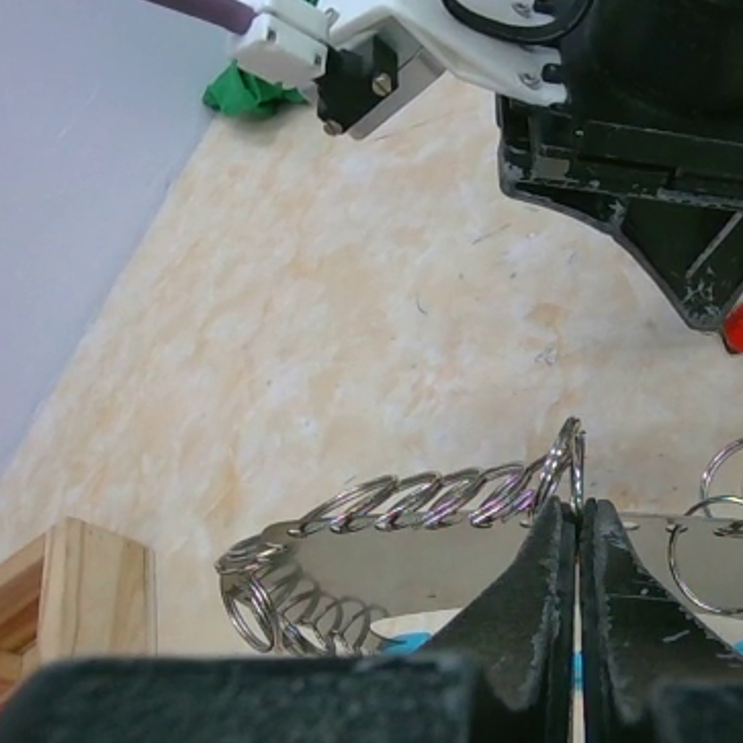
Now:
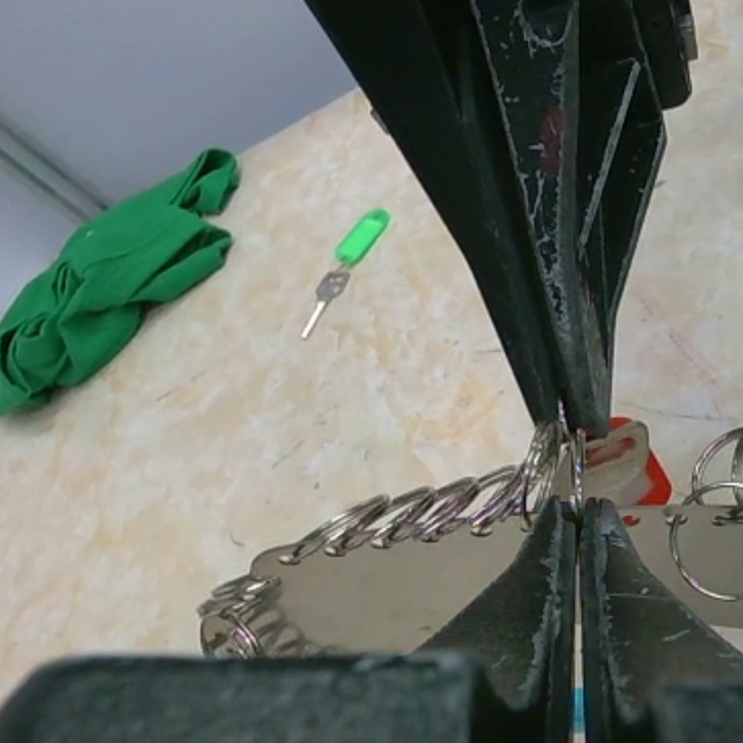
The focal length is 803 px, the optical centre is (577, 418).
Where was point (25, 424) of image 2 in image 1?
[250, 132]
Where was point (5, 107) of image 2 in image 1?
out of view
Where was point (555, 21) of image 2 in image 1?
moved
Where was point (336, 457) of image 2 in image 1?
[540, 251]
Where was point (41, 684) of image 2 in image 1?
on the gripper
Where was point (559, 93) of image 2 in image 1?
moved
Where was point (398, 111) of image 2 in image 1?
moved
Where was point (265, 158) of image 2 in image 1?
out of view
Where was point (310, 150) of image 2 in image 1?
out of view
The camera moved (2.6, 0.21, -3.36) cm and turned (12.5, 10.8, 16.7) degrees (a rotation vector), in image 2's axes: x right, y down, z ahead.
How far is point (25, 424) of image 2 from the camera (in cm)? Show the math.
Same point in image 1: (250, 132)
Lens distortion: too large to triangulate
Depth: about 64.0 cm
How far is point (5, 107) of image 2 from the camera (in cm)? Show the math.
Same point in image 1: out of view, so can't triangulate
Depth: about 73.9 cm
